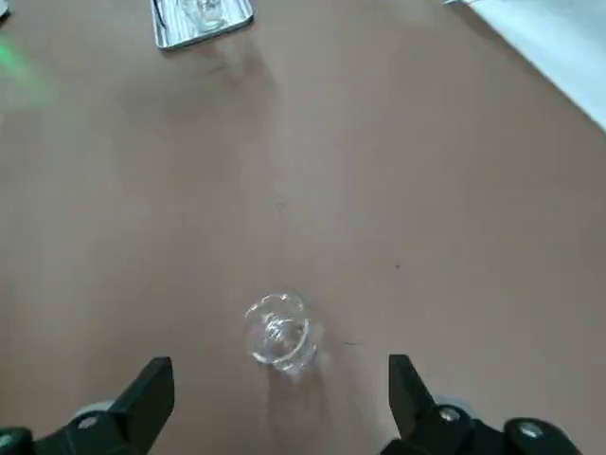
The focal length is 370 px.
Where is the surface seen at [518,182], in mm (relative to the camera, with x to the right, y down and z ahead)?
(254, -56, 433)

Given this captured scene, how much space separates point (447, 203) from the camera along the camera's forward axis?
0.43 m

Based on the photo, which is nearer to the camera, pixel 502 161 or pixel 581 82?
pixel 502 161

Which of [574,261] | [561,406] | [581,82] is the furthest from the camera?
[581,82]

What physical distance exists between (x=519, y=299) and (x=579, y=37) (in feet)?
1.50

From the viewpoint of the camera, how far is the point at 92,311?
0.44 metres

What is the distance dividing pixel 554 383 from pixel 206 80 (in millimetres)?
645

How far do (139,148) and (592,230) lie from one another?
613 mm

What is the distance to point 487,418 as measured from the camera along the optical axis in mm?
314

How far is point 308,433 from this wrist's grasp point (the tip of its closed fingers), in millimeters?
219

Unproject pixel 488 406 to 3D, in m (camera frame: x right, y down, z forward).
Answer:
(0.161, 0.155, 0.318)

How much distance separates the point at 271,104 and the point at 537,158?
37.9 cm

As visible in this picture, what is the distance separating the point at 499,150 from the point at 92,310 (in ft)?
1.77

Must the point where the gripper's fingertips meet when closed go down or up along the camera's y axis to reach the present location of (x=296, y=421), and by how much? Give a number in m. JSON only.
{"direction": "down", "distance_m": 0.123}

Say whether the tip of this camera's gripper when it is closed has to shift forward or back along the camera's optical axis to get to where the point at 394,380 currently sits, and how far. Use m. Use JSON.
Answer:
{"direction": "back", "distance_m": 0.028}

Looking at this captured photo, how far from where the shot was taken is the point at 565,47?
54.5 cm

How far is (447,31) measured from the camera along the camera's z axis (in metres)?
0.60

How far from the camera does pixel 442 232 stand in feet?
1.36

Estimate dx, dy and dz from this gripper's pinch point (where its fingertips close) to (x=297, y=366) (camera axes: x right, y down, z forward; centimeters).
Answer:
(0.2, 8.2, 20.8)

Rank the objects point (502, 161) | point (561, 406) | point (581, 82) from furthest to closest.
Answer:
point (581, 82), point (502, 161), point (561, 406)

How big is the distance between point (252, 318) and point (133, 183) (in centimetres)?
29.3

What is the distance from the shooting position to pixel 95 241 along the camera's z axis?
0.49 meters

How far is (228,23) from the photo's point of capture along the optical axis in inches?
28.02

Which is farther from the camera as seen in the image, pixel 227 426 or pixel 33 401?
pixel 33 401

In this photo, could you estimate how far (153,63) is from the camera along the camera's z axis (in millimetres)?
703

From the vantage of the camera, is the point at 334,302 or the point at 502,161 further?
the point at 502,161

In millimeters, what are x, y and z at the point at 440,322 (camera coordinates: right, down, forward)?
(136, 93, 363)
